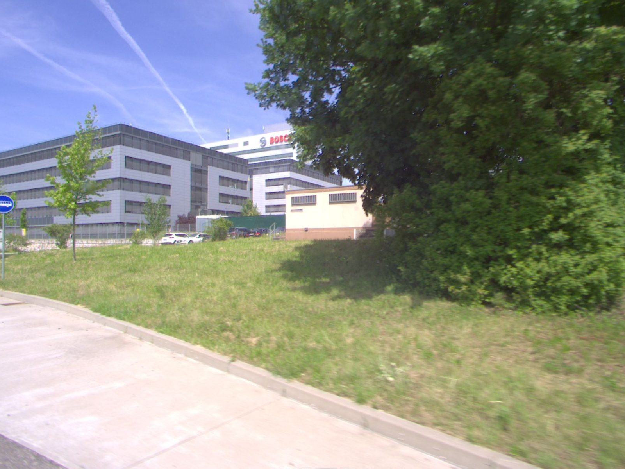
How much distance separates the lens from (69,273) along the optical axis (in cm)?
1331

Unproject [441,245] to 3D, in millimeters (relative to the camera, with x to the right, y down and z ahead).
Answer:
(2323, 190, 6787)

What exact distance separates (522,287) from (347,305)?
2.80 meters

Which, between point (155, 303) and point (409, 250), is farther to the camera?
point (409, 250)

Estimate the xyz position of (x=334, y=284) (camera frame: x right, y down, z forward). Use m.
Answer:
(0.50, 1.07, 8.53)

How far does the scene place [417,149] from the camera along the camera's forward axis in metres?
7.30

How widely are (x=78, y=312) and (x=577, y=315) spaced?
9282 mm

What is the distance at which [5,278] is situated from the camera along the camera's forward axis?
13.7 metres

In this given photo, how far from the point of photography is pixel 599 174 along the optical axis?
5.87 meters

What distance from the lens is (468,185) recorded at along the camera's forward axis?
6712 mm

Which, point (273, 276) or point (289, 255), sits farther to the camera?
point (289, 255)

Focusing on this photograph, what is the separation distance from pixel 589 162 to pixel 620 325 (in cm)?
264

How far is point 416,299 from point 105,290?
24.9 feet

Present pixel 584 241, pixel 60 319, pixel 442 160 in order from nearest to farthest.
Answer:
pixel 584 241 → pixel 442 160 → pixel 60 319

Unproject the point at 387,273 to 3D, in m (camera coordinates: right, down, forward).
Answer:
(1.85, 0.92, 9.30)

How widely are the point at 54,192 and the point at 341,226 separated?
15.3 metres

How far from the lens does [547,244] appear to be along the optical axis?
5890 millimetres

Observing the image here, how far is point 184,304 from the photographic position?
7445 mm

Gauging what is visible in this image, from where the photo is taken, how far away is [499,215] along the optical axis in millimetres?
6146

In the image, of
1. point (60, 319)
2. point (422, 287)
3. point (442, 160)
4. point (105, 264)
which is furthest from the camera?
point (105, 264)

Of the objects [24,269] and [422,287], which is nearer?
[422,287]

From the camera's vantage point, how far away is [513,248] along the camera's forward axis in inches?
240

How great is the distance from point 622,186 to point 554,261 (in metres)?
1.87
